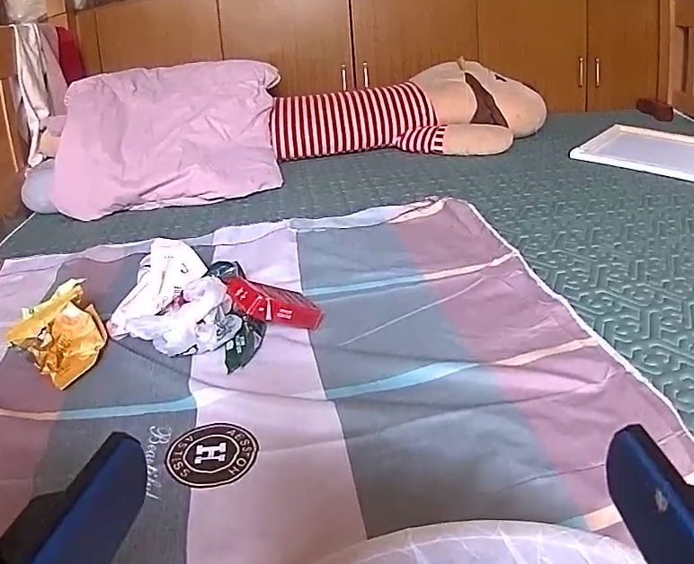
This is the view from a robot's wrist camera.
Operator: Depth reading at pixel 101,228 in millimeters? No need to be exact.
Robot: The distance between the lens and pixel 101,228 is 1005 millimeters.
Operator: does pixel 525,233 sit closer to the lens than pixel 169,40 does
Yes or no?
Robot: yes
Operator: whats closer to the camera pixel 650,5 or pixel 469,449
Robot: Of pixel 650,5 and pixel 469,449, the lower depth value goes to pixel 469,449.
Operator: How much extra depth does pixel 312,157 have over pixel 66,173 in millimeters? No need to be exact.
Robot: Seen from the camera, pixel 312,157 lies further off than pixel 66,173 by about 257 millimeters.
